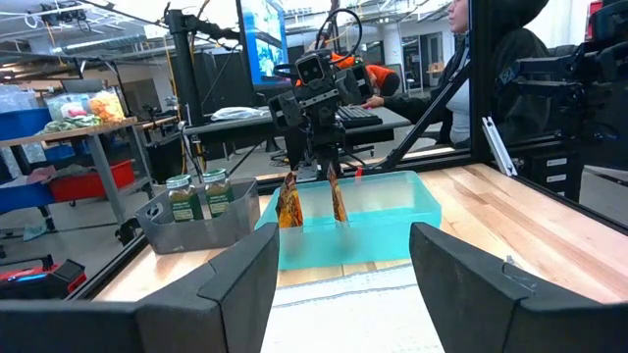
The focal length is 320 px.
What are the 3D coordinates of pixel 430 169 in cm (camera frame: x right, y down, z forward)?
(27.2, -2.5, 76.2)

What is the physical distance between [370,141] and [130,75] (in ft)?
16.702

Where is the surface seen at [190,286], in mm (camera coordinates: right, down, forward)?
(-25, 22, 63)

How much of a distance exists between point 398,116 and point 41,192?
324.0 centimetres

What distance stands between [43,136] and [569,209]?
10.511 ft

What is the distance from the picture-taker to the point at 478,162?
0.753m

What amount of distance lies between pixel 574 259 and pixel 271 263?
1.414 feet

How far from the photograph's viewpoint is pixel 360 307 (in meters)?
0.349

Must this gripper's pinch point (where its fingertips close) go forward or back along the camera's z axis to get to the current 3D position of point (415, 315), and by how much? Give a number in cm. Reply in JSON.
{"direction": "forward", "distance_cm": 21.6}

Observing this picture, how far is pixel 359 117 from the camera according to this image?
3.626 ft

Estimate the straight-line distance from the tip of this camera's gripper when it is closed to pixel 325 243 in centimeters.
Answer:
32.5

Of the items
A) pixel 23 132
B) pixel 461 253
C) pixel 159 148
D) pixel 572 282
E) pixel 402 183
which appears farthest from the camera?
pixel 159 148

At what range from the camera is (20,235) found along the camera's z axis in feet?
10.720

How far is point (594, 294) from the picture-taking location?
0.317 metres

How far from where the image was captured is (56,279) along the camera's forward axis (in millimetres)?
1543

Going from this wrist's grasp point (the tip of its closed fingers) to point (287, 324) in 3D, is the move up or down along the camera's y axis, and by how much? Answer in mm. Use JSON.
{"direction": "down", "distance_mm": 137}

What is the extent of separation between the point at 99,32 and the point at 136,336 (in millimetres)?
6082

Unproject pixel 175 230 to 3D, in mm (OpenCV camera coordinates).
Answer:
(-239, 87, 535)

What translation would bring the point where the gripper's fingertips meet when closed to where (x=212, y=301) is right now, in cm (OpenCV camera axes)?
(-2.9, 0.3, -5.1)

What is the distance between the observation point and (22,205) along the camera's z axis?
2824mm

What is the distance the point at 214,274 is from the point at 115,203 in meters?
3.260

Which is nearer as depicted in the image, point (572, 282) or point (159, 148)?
point (572, 282)

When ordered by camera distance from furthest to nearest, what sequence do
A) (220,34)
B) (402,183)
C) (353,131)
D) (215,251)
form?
(220,34)
(353,131)
(402,183)
(215,251)

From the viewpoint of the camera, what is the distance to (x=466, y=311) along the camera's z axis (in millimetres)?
73

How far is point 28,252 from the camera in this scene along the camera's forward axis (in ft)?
9.400

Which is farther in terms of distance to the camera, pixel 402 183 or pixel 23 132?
pixel 23 132

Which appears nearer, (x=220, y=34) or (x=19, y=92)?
(x=220, y=34)
